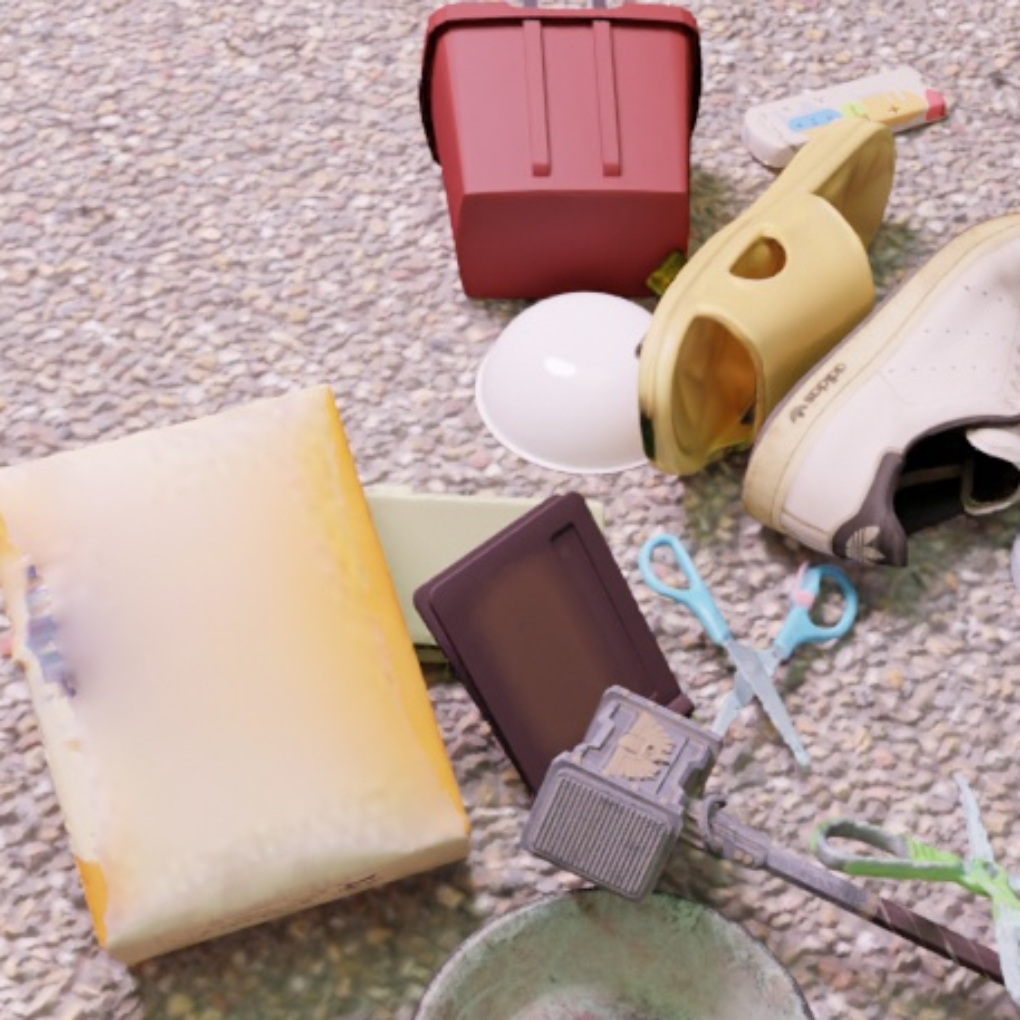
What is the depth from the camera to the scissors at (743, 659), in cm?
90.8
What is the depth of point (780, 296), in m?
0.960
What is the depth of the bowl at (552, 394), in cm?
100.2
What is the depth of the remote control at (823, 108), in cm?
115.3
